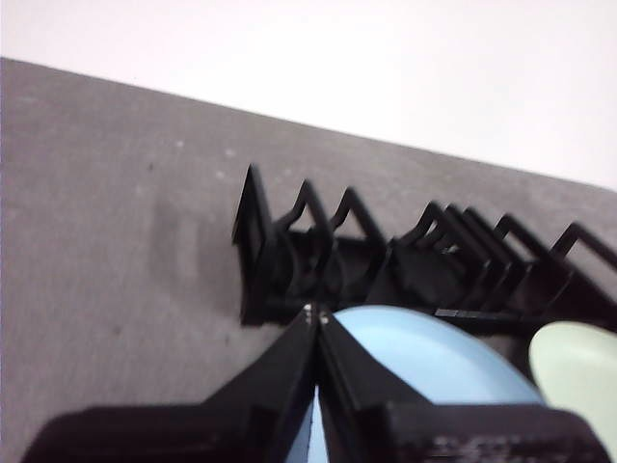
estimated depth of the blue plate located at (424, 352):
14.3 inches
the rack located at (405, 265) z distance from camera:
17.6 inches
the rack located at (405, 265) → the surface at (422, 358) length:
4.4 inches
the surface at (479, 166) depth value:
35.8 inches
the surface at (174, 52) depth from viewpoint:
27.3 inches
distant one of the surface at (75, 395), the surface at (591, 36):
the surface at (591, 36)
the surface at (513, 108) or the surface at (422, 358) farther away:
the surface at (513, 108)
depth of the surface at (266, 210):
13.4 inches
